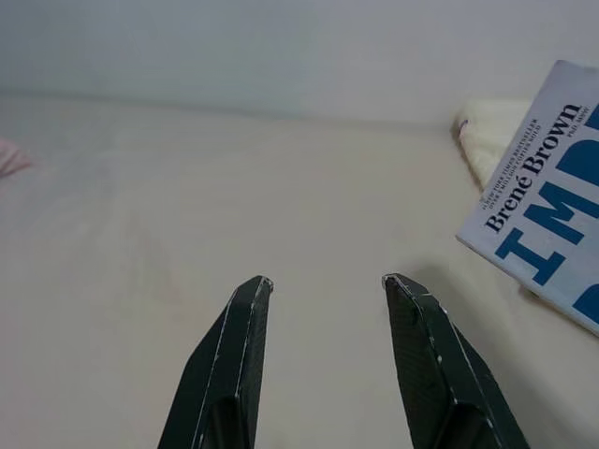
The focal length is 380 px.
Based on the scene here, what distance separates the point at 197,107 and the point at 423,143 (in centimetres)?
54.2

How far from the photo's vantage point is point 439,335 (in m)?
0.079

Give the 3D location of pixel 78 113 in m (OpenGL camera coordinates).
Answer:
(-0.524, 0.259, -0.891)

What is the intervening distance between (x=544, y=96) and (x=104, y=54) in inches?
37.02

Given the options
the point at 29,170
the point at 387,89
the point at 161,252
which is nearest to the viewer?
the point at 161,252

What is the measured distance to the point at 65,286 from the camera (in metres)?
0.472

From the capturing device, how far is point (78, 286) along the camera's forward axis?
47.3cm

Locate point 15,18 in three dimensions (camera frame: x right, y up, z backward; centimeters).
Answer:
(-64.8, 46.6, -86.7)

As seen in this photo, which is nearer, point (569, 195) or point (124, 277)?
point (569, 195)

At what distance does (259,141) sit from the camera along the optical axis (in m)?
0.817

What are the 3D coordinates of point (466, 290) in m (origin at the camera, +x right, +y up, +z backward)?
(0.210, -0.085, -0.492)

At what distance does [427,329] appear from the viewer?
0.267 feet

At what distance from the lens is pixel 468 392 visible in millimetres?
68

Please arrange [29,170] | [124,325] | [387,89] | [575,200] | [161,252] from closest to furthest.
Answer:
1. [575,200]
2. [124,325]
3. [161,252]
4. [29,170]
5. [387,89]

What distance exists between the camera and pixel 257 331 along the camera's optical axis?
0.085m

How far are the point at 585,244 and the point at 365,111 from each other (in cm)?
70.0

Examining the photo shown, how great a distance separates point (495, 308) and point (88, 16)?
985 millimetres

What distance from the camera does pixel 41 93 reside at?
0.965m

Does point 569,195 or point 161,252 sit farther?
point 161,252

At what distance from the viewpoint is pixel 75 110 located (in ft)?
2.953

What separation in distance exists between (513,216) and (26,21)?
3.525ft

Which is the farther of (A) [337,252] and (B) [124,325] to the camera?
(A) [337,252]

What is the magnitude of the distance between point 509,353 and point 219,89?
2.614 feet
